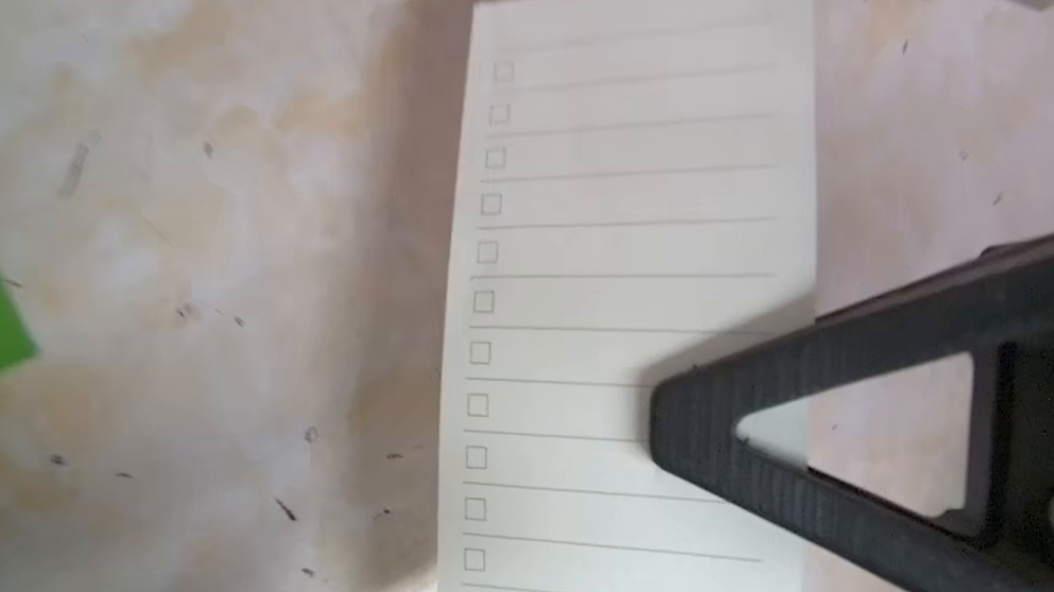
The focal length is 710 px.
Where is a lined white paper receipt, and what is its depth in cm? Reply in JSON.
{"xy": [637, 173], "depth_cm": 13.7}
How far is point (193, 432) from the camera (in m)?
0.158
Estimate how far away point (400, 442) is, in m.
0.179
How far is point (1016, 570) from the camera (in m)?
0.112
